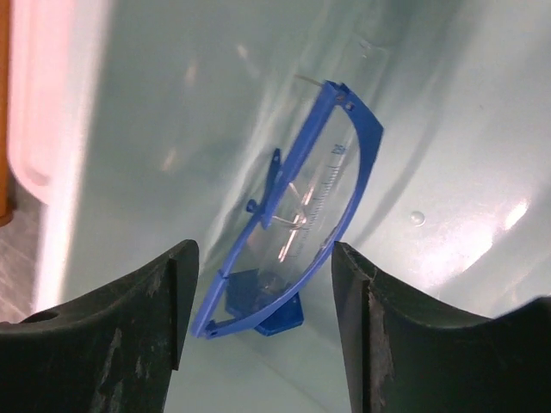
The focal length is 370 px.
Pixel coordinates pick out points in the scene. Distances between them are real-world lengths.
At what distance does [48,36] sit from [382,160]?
0.772 ft

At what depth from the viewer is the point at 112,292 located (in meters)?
0.093

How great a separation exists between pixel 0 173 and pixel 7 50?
0.375ft

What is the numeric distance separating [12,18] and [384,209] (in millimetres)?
283

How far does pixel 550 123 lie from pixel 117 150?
180 millimetres

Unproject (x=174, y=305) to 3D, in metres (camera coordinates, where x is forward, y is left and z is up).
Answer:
(0.117, 0.032, -0.031)

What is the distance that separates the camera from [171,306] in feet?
0.377

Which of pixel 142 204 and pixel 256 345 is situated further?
pixel 256 345

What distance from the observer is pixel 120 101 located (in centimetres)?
9.2

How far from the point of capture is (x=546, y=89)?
16.1cm

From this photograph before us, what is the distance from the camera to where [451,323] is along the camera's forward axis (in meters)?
0.064

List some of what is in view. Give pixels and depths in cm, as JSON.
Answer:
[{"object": "blue-framed goggles", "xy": [312, 203], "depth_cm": 22.8}]

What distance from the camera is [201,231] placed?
0.203 m

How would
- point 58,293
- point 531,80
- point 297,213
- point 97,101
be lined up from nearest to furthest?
point 97,101, point 58,293, point 531,80, point 297,213

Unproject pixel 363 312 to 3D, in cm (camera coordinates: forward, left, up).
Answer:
(9.2, -2.2, -2.6)

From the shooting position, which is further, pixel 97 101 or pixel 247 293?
pixel 247 293

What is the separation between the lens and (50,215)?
0.354ft

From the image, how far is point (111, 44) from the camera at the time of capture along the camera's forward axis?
0.258 ft
